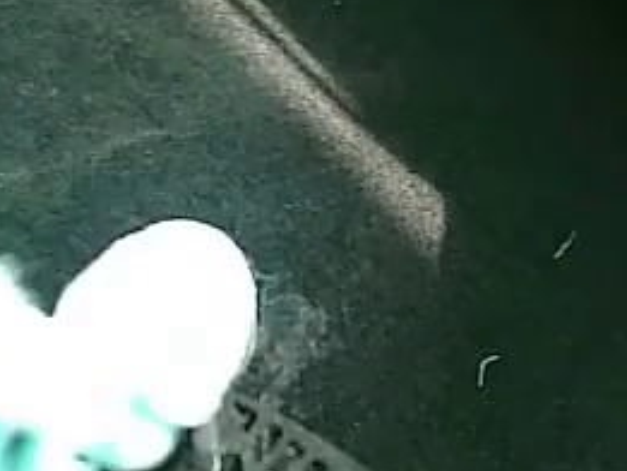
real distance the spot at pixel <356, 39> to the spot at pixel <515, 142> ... 4.7 cm.
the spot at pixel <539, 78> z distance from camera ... 27.1 cm.
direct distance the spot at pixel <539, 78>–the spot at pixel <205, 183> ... 8.8 cm.
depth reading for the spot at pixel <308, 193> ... 25.4 cm.
